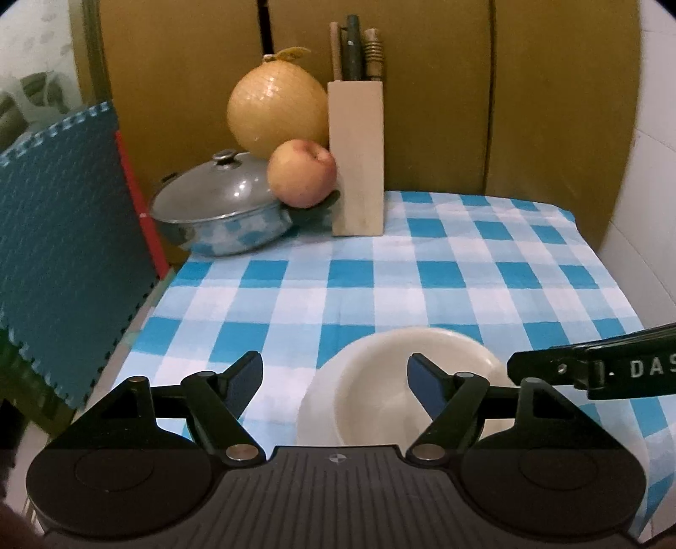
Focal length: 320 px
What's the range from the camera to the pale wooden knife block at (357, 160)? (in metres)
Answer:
The depth is 0.399 metres.
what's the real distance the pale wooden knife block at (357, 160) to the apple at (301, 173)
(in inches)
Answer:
Somewhere around 4.3 inches.
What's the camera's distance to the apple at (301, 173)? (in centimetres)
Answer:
It's roughly 32.7 centimetres from the lens.
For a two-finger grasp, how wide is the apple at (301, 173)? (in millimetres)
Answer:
Around 82 millimetres, I'd say.
